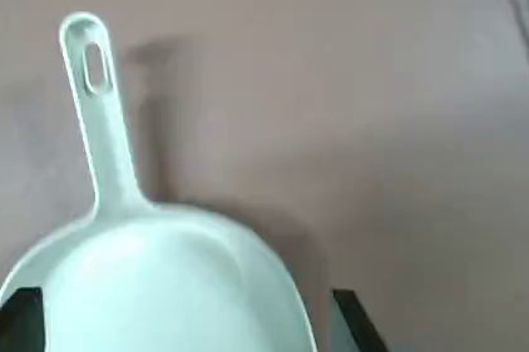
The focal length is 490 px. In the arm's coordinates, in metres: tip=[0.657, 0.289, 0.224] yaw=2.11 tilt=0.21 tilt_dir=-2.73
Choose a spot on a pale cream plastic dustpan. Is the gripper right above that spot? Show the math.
Pale cream plastic dustpan: pixel (178, 325)
Spot straight below the gripper: (202, 226)
Gap right in the picture ≈ -0.018 m
Gap up in the picture ≈ -0.075 m
Picture right, in the arm's axes = (cos(yaw), sin(yaw)) = (cos(2.11), sin(2.11)) = (-0.513, 0.858)
Picture up, in the arm's axes = (-sin(yaw), cos(yaw)) = (-0.858, -0.513)
Move = gap right × picture right + gap up × picture up = -0.018 × (-0.513, 0.858) + (-0.075) × (-0.858, -0.513) = (0.074, 0.023) m
Target = tip + move = (0.657, 0.289) + (0.074, 0.023) = (0.731, 0.312) m
Distance to move = √(0.074² + 0.023²) = 0.077 m
Lined up (within 0.02 m)? 0.077 ≥ 0.02, so no
